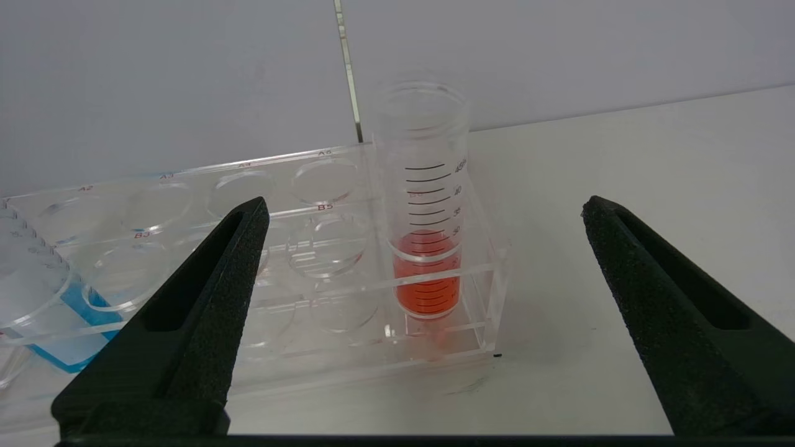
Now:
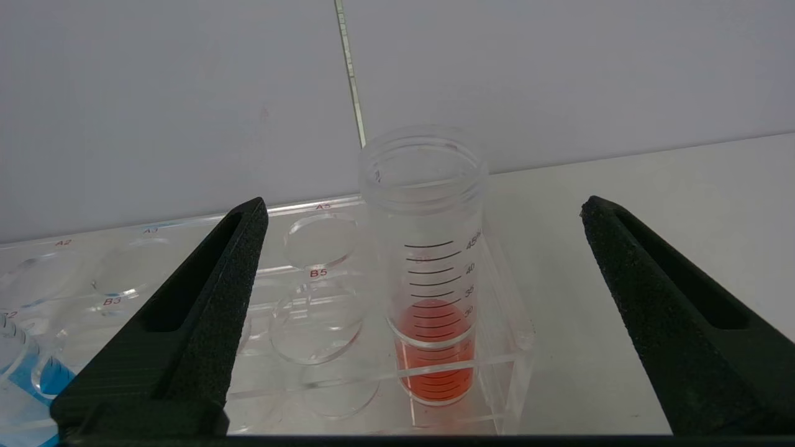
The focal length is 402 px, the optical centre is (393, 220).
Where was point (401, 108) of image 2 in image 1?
[396, 56]
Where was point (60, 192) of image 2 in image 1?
[76, 142]
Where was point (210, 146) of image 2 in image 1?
[216, 95]
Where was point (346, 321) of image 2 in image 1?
[349, 251]
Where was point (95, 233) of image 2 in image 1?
[111, 181]
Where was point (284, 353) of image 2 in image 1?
[294, 278]
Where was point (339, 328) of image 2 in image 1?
[343, 256]
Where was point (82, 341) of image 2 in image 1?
[118, 266]
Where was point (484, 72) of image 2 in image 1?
[475, 20]
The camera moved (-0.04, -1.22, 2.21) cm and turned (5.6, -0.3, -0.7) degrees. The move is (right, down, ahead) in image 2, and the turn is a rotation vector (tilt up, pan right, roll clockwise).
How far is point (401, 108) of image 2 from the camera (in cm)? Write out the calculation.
In image 1: (396, 56)
Lens distortion: small
Without the rotation = (396, 56) rotated by (-5.6, 0.3, 0.7) degrees = (400, 100)
Shift in y = 100 - 108 = -8 px, too small to triangulate
Estimated depth: about 25.3 cm
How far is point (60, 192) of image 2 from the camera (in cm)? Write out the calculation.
In image 1: (76, 142)
Lens distortion: small
Without the rotation = (76, 142) rotated by (-5.6, 0.3, 0.7) degrees = (85, 179)
Shift in x = 85 - 60 = 25 px
Pixels from centre = 85 - 393 = -308 px
Depth = (focal length * move right - pixels from centre * move ahead) / shift = (402 * (-0.04) - (-308) * 2.21) / 25 = (-16.08 - (-680.68)) / 25 = 664.6 / 25 = 26.6 cm
